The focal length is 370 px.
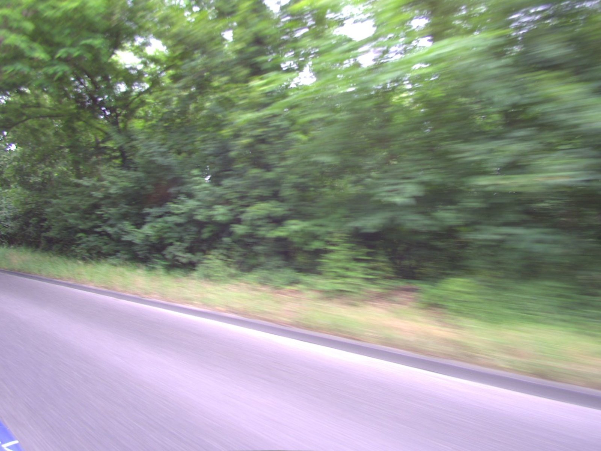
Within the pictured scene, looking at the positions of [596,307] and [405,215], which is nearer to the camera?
[596,307]

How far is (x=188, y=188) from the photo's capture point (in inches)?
382

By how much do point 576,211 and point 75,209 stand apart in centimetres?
1360

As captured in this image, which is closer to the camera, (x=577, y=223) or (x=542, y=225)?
(x=542, y=225)

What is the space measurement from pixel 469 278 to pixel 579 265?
1.76 m

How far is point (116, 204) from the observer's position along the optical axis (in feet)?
40.6

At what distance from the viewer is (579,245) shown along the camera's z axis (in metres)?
5.26

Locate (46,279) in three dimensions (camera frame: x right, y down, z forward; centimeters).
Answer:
(-794, 164, 1127)

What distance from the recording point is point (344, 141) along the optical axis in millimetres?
6910

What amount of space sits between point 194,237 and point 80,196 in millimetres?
5248

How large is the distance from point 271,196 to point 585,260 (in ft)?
19.4

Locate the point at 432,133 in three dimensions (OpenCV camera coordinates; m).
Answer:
(2.66, -1.81, 7.78)

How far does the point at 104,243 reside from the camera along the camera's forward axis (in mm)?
12369

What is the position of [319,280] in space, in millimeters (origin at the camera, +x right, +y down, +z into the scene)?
(387, 1118, 7928)

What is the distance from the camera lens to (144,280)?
905cm

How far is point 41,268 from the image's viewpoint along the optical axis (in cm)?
1256

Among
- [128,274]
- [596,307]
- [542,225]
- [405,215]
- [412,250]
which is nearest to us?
[596,307]

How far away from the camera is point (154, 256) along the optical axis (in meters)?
10.7

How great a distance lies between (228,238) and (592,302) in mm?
7235

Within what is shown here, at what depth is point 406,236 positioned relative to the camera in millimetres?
7168

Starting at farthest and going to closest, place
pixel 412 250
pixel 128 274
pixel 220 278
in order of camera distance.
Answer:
pixel 128 274, pixel 220 278, pixel 412 250

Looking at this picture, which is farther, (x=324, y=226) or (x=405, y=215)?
(x=324, y=226)

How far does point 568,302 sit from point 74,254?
1496 centimetres
